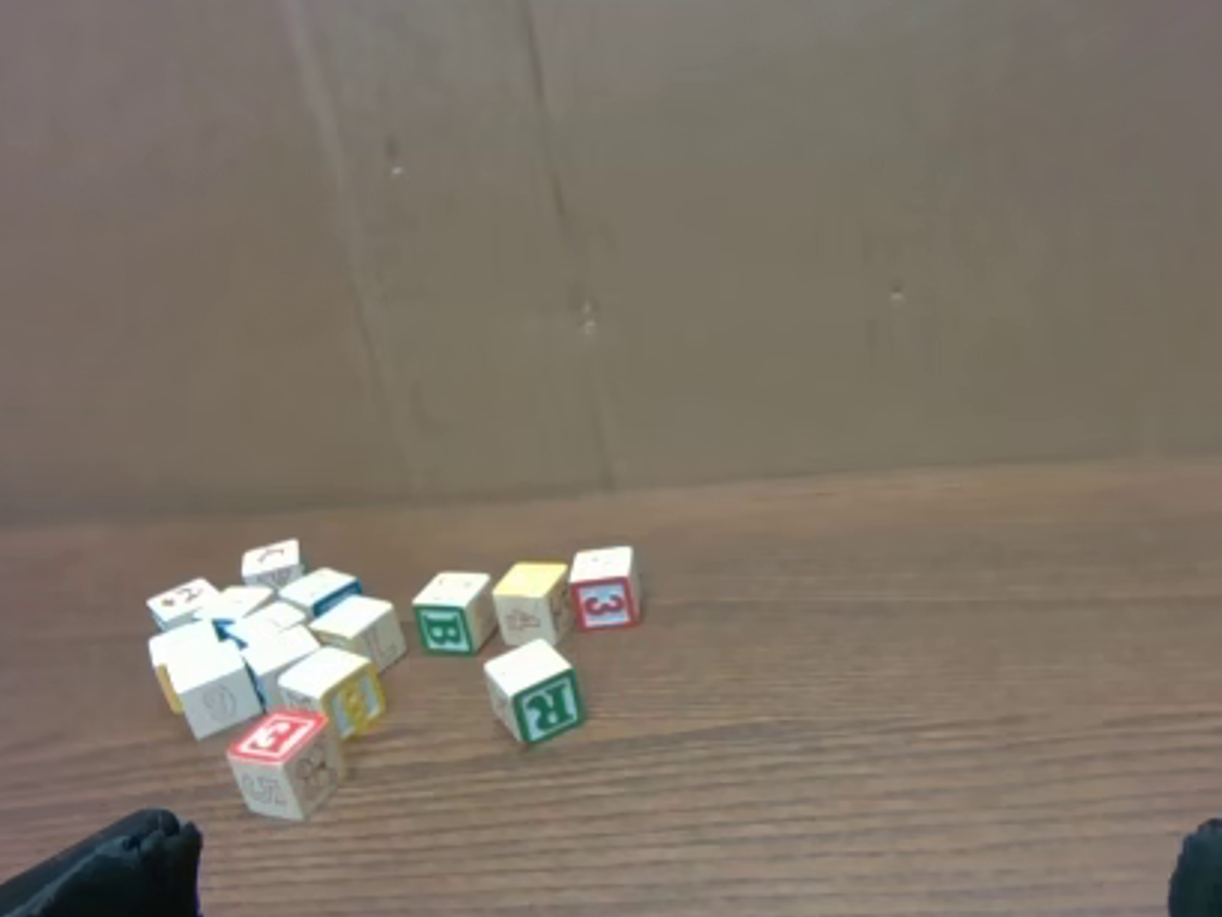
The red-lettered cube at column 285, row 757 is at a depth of 380 mm.
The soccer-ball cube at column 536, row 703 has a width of 35 mm.
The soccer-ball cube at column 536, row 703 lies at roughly 408 mm from the camera.
